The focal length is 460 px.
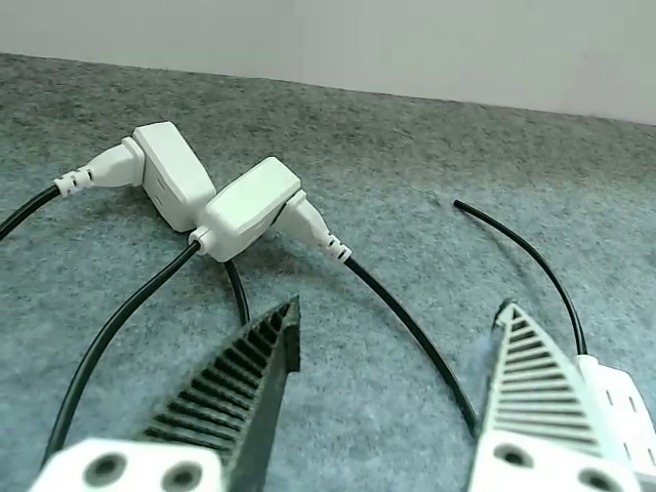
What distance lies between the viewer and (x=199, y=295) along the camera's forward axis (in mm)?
202

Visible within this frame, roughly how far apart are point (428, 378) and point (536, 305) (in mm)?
90

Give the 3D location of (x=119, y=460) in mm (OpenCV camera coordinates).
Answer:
(-33, 34, 74)

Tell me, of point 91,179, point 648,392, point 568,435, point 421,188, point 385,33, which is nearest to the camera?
point 568,435

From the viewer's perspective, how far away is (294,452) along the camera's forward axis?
16.7 cm

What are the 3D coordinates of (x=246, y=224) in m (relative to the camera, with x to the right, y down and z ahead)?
(-0.033, -0.009, 0.188)

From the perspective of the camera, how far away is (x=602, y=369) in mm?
206

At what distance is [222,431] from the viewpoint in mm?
86

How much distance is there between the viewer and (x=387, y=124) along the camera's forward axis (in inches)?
13.69

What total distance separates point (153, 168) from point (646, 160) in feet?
1.430

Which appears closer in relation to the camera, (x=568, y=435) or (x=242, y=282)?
(x=568, y=435)

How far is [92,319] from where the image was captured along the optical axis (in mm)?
182

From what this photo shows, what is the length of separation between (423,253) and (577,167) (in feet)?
0.682

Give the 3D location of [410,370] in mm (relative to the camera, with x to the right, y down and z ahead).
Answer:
(36, 54, 203)

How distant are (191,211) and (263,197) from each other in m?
0.036

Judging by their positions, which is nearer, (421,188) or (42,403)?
(42,403)

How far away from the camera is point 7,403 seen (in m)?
0.154

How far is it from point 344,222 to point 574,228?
0.170 meters

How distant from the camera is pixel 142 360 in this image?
0.577ft

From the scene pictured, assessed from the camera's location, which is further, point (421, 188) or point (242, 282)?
point (421, 188)

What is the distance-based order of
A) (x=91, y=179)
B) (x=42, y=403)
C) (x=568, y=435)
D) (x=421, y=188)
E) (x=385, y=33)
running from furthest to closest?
(x=385, y=33) → (x=421, y=188) → (x=91, y=179) → (x=42, y=403) → (x=568, y=435)

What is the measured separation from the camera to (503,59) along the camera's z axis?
1.297 feet

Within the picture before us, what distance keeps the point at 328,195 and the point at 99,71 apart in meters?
0.170
